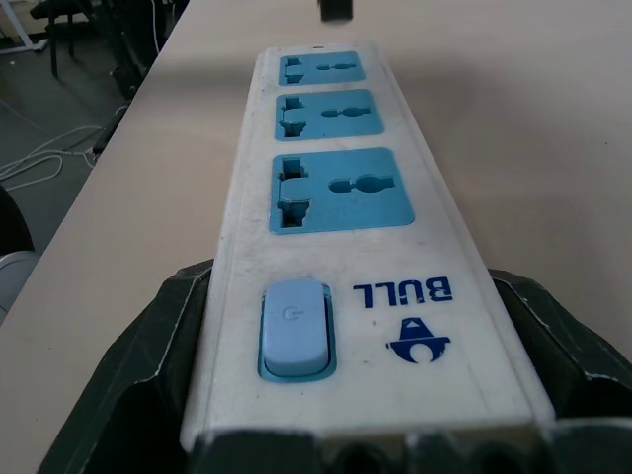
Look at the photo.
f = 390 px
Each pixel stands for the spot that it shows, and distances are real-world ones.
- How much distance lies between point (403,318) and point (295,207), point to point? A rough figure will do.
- 0.04 m.
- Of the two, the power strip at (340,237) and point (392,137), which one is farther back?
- Point (392,137).
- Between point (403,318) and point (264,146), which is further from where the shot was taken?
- Point (264,146).
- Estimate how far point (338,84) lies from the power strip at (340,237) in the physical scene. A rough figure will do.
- 0.08 m.
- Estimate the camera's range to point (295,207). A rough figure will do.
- 0.09 m.
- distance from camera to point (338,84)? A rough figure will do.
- 0.14 m.
